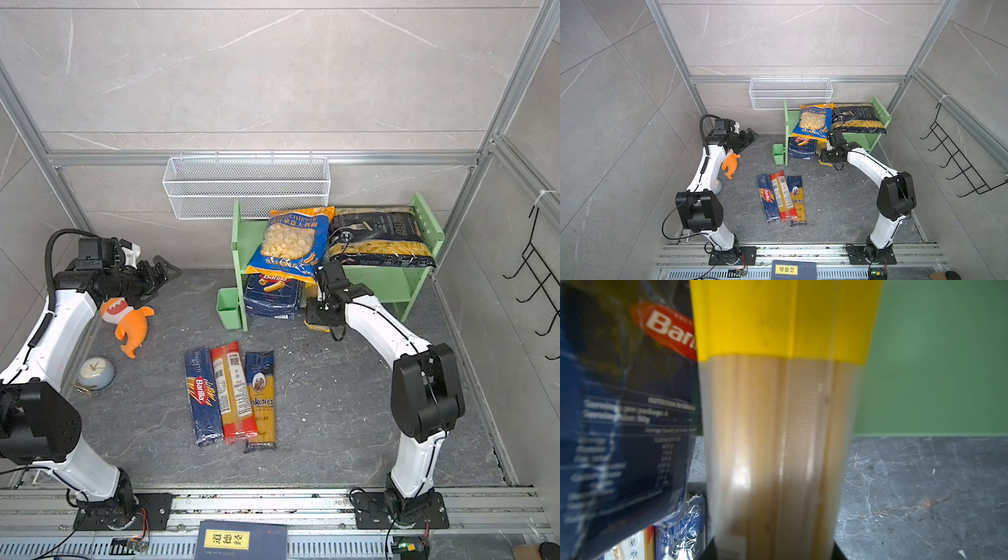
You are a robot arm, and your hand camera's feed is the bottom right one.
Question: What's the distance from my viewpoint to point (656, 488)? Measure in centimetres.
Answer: 6.5

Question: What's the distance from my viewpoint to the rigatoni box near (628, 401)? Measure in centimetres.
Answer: 5.4

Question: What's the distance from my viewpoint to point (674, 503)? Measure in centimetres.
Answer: 7.9

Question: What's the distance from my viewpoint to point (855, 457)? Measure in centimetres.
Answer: 20.4

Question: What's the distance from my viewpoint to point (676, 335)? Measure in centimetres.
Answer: 6.7

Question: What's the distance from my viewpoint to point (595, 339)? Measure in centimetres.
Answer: 4.8

